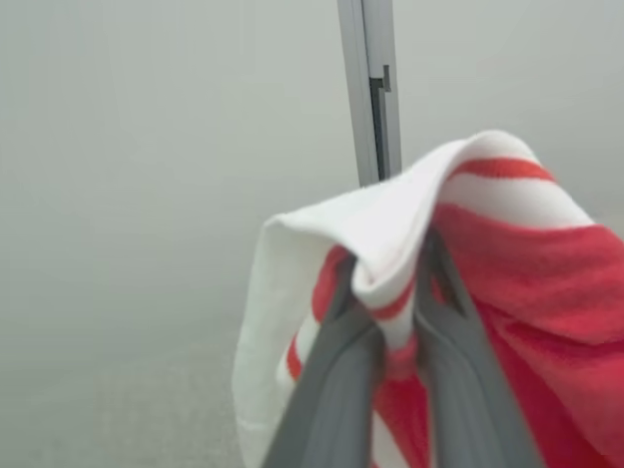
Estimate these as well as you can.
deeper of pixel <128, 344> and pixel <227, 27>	pixel <128, 344>
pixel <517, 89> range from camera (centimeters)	67.3
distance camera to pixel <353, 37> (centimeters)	60.0
